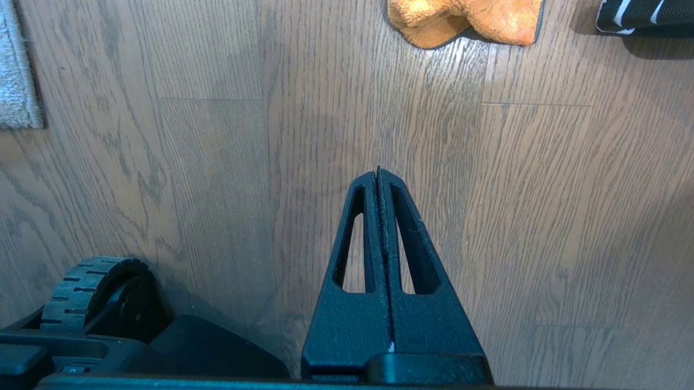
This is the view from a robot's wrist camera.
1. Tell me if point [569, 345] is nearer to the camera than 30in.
Yes
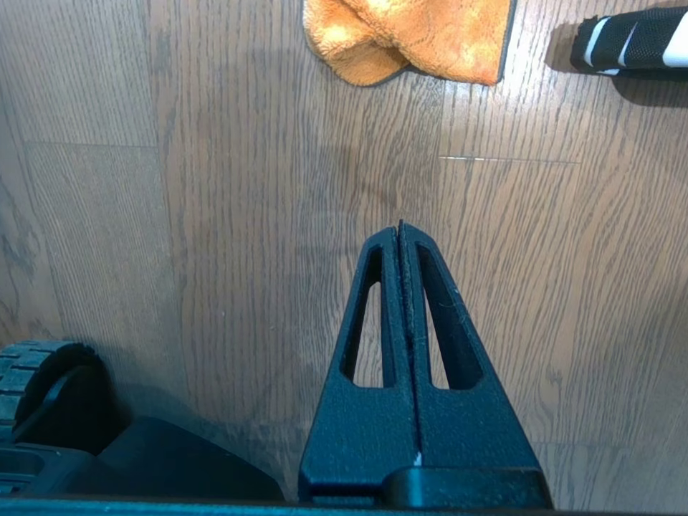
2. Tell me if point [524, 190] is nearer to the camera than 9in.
No
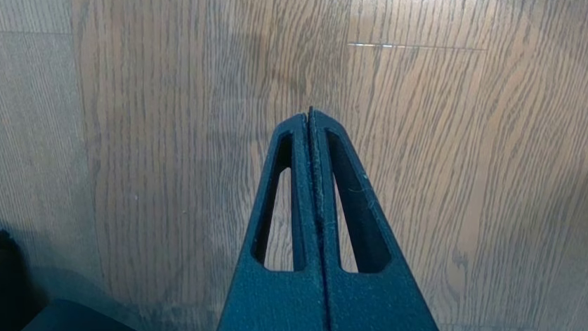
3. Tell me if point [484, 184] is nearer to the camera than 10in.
No
